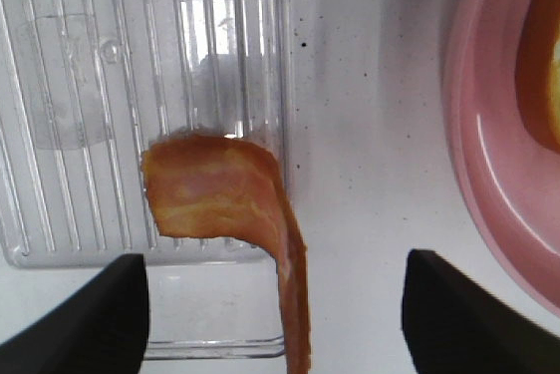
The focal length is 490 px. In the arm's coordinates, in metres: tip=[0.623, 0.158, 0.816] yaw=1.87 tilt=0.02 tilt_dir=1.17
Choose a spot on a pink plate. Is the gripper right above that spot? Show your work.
Pink plate: pixel (529, 196)
Going straight down, the gripper lands at: (271, 229)
Offset right in the image ≈ 0.104 m
Offset up in the image ≈ -0.010 m (measured parallel to the ground, though from here the point appears above the landing spot)
Image right, in the arm's axes = (cos(yaw), sin(yaw)) = (cos(1.87), sin(1.87)) = (-0.295, 0.956)
Image up, in the arm's axes = (-sin(yaw), cos(yaw)) = (-0.956, -0.295)
Move = offset right * image right + offset up * image up = 0.104 * (-0.295, 0.956) + (-0.010) * (-0.956, -0.295) = (-0.021, 0.102) m
New position = tip + move = (0.623, 0.158) + (-0.021, 0.102) = (0.602, 0.260) m
Length of the move = sqrt((-0.021)^2 + 0.102^2) = 0.104 m
Lined up (within 0.02 m)? 0.104 >= 0.02, so no
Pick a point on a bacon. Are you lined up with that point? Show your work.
Bacon: pixel (212, 187)
Going straight down, the gripper lands at: (271, 229)
Offset right in the image ≈ -0.023 m
Offset up in the image ≈ -0.012 m (measured parallel to the ground, though from here the point appears above the landing spot)
Image right, in the arm's axes = (cos(yaw), sin(yaw)) = (cos(1.87), sin(1.87)) = (-0.295, 0.956)
Image up, in the arm's axes = (-sin(yaw), cos(yaw)) = (-0.956, -0.295)
Move = offset right * image right + offset up * image up = -0.023 * (-0.295, 0.956) + (-0.012) * (-0.956, -0.295) = (0.018, -0.018) m
New position = tip + move = (0.623, 0.158) + (0.018, -0.018) = (0.641, 0.140) m
Length of the move = sqrt(0.018^2 + (-0.018)^2) = 0.025 m
Lined up (within 0.02 m)? 0.025 >= 0.02, so no
